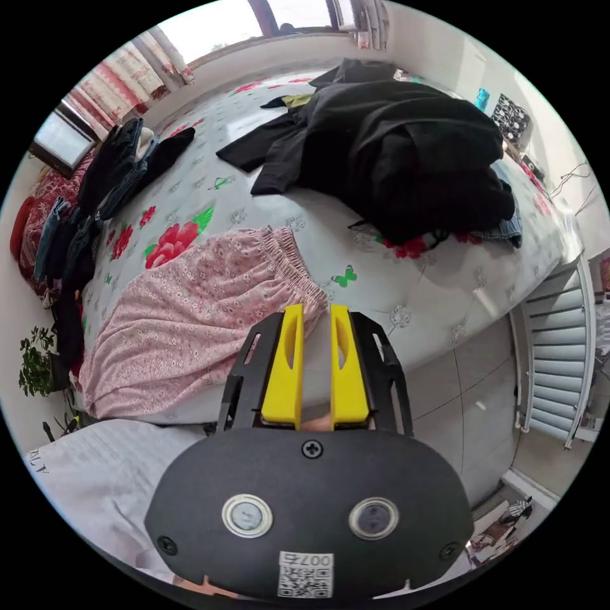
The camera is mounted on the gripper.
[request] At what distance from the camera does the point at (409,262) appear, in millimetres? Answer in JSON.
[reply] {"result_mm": 263}
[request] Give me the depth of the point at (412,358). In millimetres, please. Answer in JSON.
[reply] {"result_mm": 244}
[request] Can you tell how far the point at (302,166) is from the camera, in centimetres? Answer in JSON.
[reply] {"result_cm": 23.0}
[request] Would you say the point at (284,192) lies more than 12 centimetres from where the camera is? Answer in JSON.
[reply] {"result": true}
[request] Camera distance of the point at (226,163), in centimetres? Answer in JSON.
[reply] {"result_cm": 36.1}
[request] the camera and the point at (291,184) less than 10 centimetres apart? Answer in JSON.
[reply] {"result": false}
